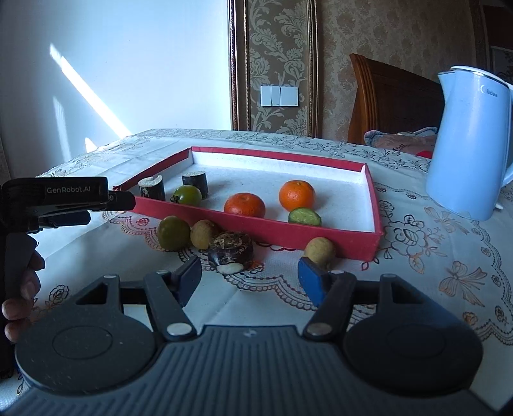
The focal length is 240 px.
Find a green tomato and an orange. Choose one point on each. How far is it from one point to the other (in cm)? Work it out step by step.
Green tomato: at (188, 194), depth ≈ 27.9 cm
Orange: at (296, 194), depth ≈ 26.5 cm
Gap in the image plane ≈ 12.6 cm
Depth gap = 27.9 - 26.5 = 1.4 cm
Straight-line distance = √(gap in the image plane² + depth gap²) = √(12.6² + 1.4²) = 12.7 cm
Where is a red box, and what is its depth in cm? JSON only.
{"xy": [357, 244], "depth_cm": 19.7}
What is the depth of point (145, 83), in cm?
83.7
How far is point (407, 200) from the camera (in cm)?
30.1
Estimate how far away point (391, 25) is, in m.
0.942
